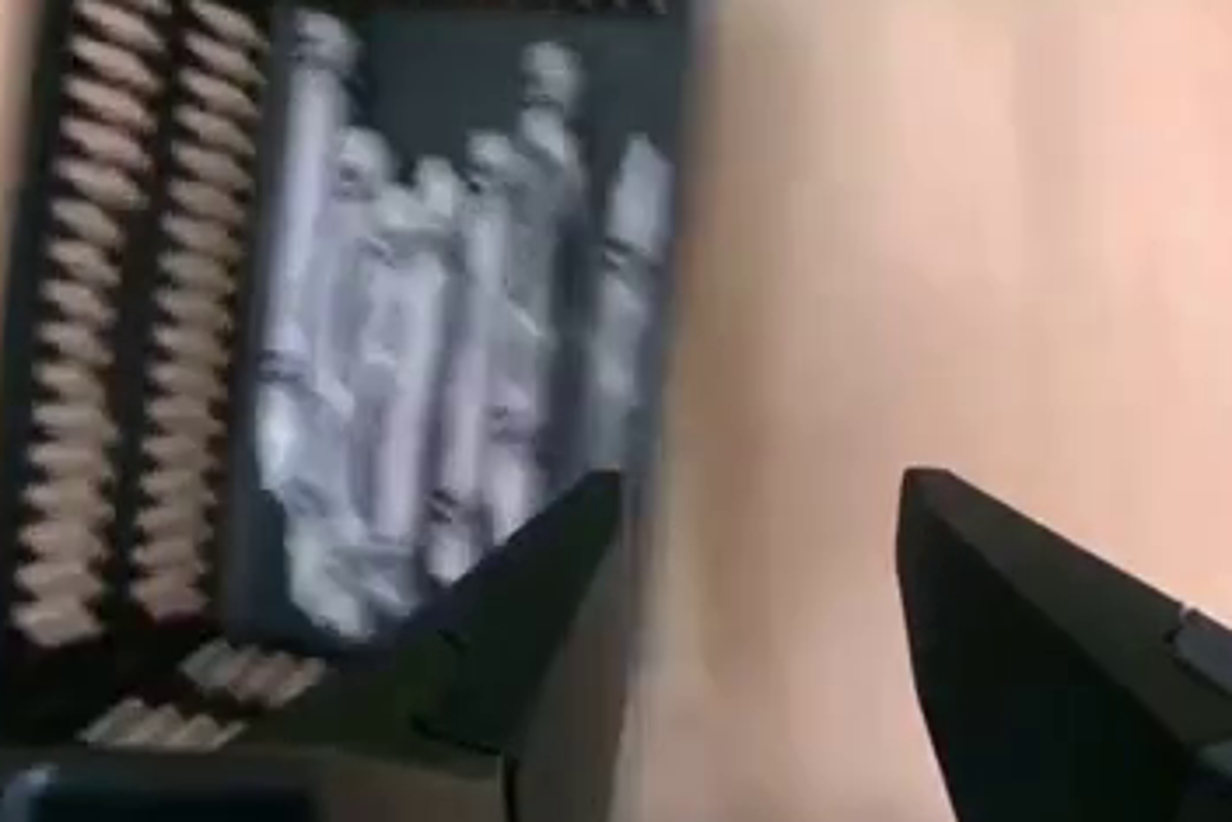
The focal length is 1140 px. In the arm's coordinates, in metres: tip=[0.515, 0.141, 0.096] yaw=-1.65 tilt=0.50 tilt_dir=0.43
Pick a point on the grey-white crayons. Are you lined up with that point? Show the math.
Grey-white crayons: pixel (432, 344)
Spot straight below the gripper: (864, 463)
Gap right in the image ≈ -0.078 m
Gap up in the image ≈ 0.022 m
Image right, in the arm's axes = (cos(yaw), sin(yaw)) = (cos(-1.65), sin(-1.65)) = (-0.079, -0.997)
Image up, in the arm's axes = (-sin(yaw), cos(yaw)) = (0.997, -0.079)
Move = gap right × image right + gap up × image up = -0.078 × (-0.079, -0.997) + 0.022 × (0.997, -0.079) = (0.028, 0.076) m
Target = tip + move = (0.515, 0.141) + (0.028, 0.076) = (0.543, 0.217) m
Distance to move = √(0.028² + 0.076²) = 0.081 m
Lined up (within 0.02 m)? 0.081 ≥ 0.02, so no
